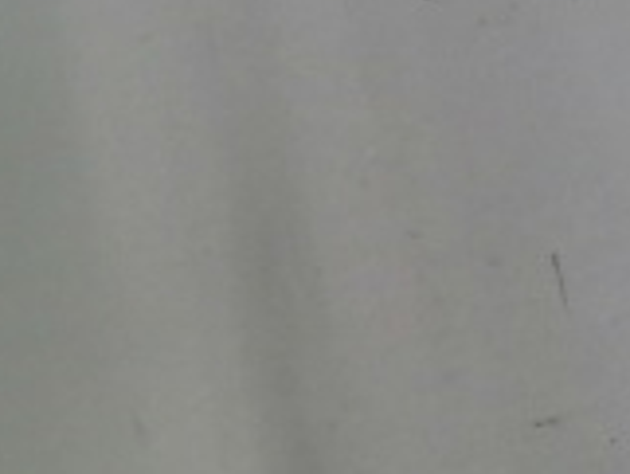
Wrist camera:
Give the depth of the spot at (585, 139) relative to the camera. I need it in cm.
25.3 centimeters

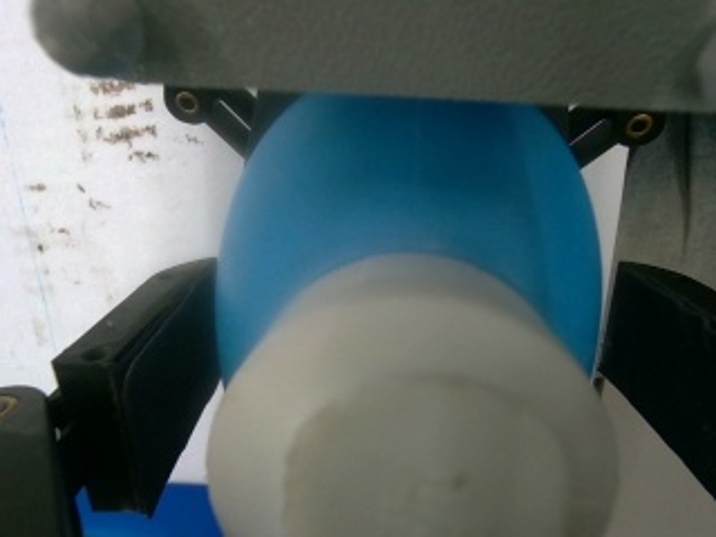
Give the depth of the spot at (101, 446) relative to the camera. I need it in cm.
6.9 centimeters

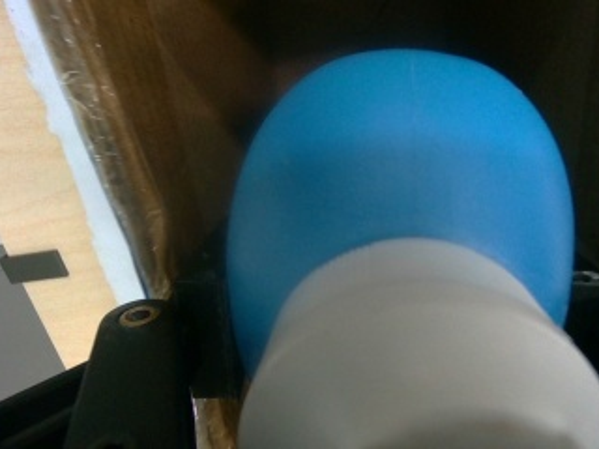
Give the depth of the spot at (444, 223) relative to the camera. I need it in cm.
7.6 centimeters

